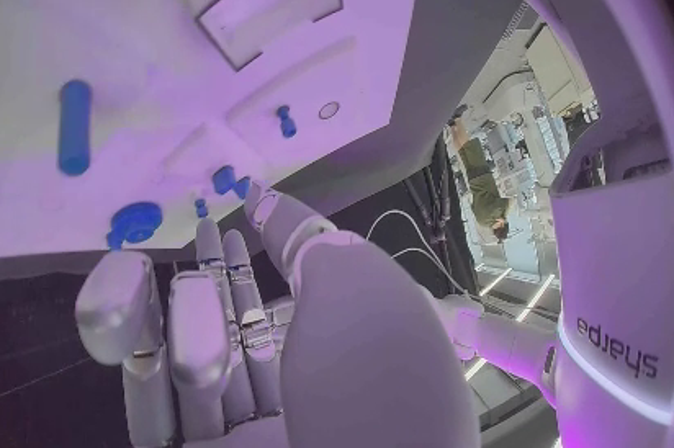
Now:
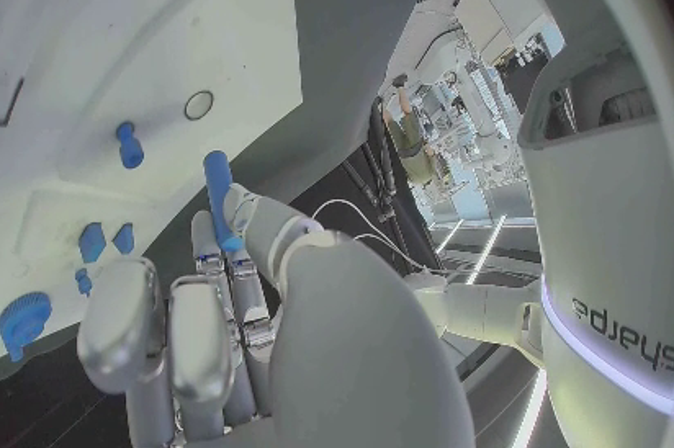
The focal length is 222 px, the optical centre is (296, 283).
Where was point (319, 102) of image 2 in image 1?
[399, 126]
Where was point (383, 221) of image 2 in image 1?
[434, 242]
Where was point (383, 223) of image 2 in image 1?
[434, 244]
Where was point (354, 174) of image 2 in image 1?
[413, 192]
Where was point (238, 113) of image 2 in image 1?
[346, 122]
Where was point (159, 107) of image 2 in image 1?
[307, 103]
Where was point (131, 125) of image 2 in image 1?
[288, 109]
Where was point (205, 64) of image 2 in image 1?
[341, 86]
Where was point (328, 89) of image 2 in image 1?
[408, 118]
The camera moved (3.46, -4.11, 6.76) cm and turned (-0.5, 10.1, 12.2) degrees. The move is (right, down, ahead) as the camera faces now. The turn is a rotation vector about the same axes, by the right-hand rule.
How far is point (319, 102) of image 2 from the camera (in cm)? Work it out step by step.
Same point in image 1: (399, 126)
Lens distortion: too large to triangulate
Estimated depth ≈ 24.0 cm
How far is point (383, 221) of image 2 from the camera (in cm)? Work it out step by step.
Same point in image 1: (434, 242)
Lens distortion: too large to triangulate
Estimated depth ≈ 66.3 cm
